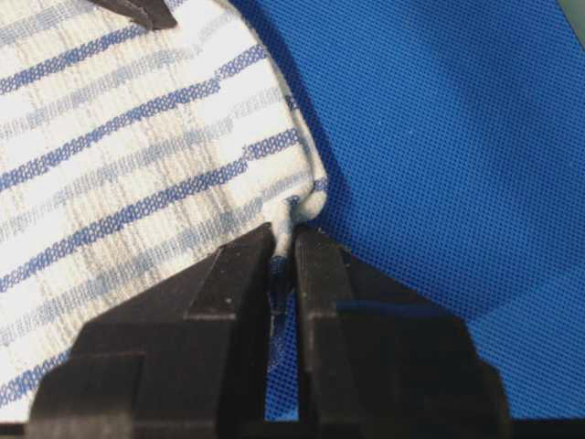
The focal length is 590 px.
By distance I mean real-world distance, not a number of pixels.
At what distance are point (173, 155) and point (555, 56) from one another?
0.12 metres

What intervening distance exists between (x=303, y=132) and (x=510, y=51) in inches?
2.81

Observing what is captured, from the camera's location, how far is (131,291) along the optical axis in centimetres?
17.2

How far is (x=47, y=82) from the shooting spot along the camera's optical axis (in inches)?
7.06

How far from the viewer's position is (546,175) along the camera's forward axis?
0.595 ft

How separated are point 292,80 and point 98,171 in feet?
0.21

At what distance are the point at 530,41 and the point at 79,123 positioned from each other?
143 mm

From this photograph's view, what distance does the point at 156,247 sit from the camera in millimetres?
174

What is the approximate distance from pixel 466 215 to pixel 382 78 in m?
0.05

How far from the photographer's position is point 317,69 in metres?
0.18

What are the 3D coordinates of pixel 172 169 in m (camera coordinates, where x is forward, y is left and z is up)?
(0.178, 0.035, 0.017)

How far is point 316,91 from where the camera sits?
0.18m

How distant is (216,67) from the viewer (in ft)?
0.60

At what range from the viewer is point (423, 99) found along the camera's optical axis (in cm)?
18.2

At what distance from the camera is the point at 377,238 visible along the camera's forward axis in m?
0.17

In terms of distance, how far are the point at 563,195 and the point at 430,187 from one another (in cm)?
4.2

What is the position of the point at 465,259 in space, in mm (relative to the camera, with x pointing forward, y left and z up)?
(175, -52, -9)

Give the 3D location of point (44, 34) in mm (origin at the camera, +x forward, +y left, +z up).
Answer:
(181, 74, 59)
